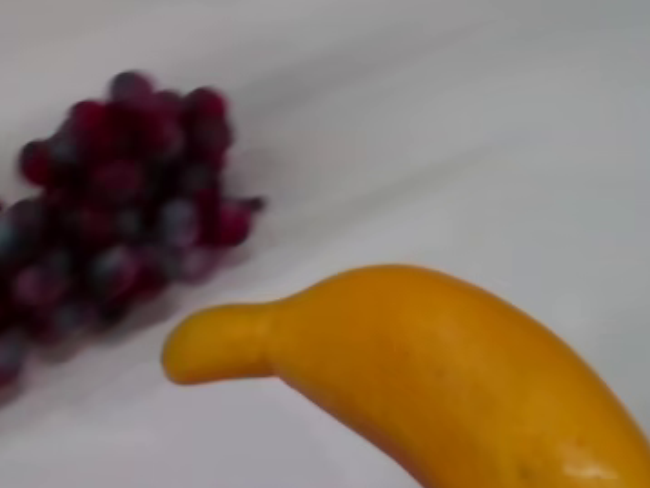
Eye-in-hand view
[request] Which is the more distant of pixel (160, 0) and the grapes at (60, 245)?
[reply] pixel (160, 0)
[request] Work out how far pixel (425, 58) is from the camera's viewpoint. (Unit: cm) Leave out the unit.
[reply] 54.2
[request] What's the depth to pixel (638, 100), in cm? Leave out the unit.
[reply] 52.5
